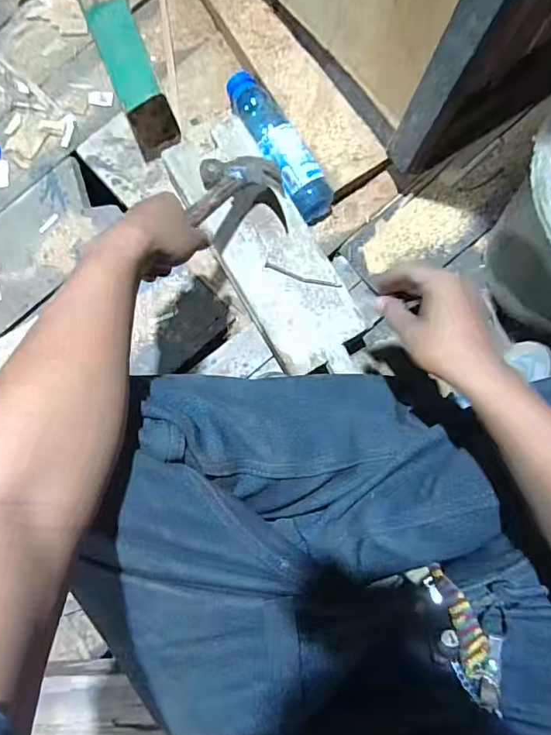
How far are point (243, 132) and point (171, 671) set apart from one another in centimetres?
61.2

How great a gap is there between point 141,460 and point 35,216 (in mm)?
478

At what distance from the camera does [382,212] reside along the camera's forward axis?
706 millimetres

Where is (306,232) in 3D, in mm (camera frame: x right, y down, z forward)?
(38, -167, 625)

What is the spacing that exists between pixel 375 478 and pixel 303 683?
0.193 m

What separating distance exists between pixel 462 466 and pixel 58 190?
24.71 inches

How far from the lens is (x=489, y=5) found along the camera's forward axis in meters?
0.435

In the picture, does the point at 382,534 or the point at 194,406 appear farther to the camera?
the point at 382,534

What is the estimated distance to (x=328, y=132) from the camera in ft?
2.211

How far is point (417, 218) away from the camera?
0.706 metres

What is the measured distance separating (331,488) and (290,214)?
0.345m

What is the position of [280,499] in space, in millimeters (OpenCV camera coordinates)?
(4, 123, 450)

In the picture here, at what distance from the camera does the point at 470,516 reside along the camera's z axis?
1.473 ft

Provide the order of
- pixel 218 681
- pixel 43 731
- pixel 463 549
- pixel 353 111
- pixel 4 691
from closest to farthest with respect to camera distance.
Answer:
pixel 4 691 → pixel 218 681 → pixel 463 549 → pixel 43 731 → pixel 353 111

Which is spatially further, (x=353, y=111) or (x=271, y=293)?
(x=353, y=111)

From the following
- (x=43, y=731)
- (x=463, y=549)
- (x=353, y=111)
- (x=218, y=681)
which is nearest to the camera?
(x=218, y=681)

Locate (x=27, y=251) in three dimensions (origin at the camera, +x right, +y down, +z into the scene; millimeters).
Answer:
(-342, -158, 673)

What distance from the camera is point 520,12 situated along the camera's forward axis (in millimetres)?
471

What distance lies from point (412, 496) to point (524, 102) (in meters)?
0.608

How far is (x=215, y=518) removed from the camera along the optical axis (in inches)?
15.39

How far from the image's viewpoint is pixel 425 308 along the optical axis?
0.428 metres

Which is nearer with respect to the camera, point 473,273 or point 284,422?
point 284,422

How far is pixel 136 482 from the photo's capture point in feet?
1.187
